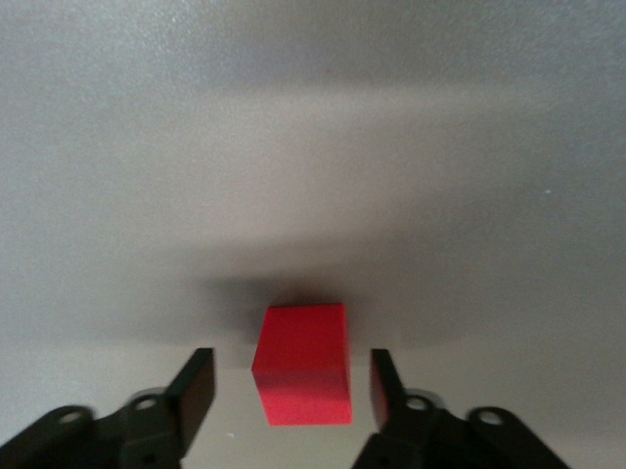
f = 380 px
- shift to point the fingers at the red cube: 0.6 cm to the right, 2.0 cm up
